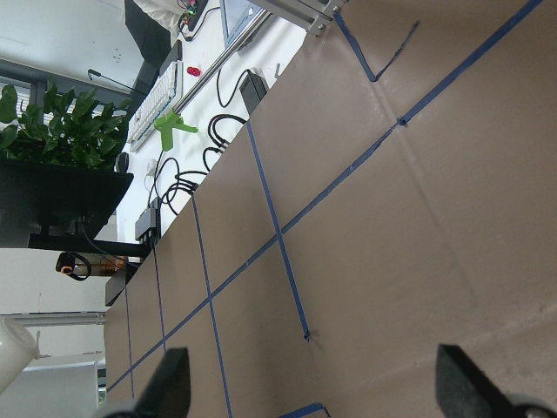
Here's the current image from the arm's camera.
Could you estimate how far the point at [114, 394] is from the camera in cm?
116.4
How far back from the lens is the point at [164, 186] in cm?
123.5
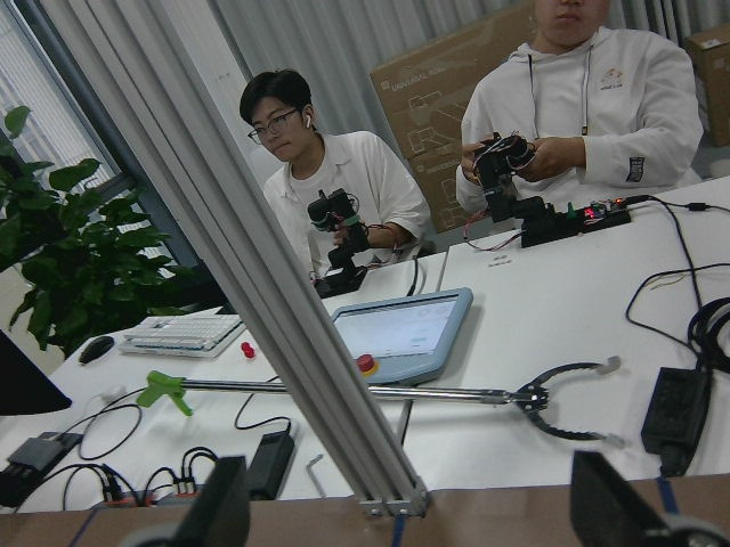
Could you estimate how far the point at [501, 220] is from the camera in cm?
104.3
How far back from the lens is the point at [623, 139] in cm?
115.6
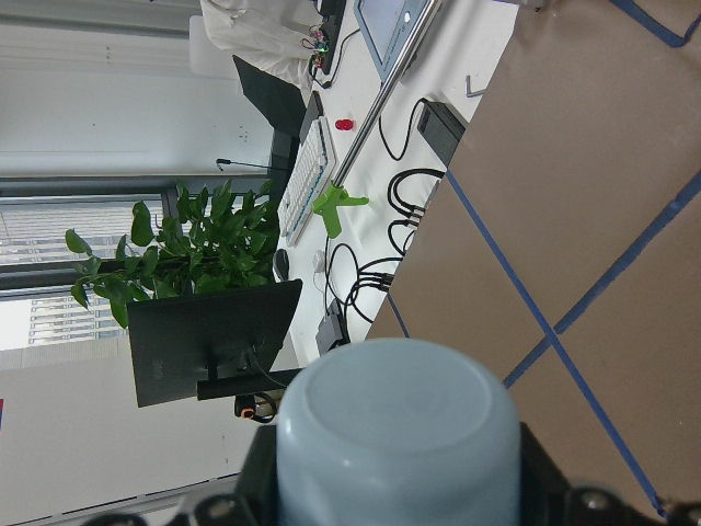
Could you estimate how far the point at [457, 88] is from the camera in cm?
70.6
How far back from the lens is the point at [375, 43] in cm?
86.3
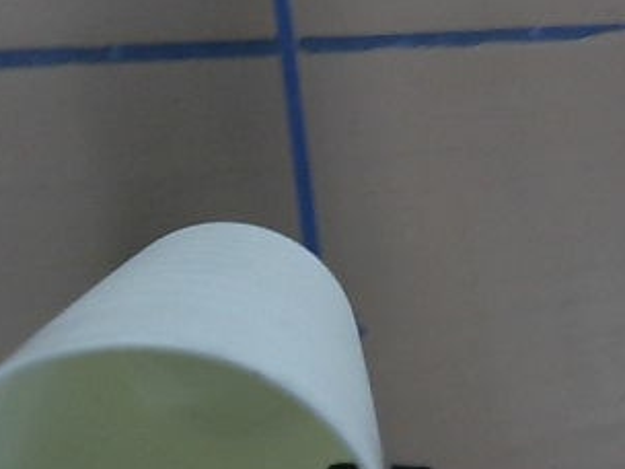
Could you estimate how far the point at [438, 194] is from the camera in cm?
54.9
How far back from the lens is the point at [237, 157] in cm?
51.6
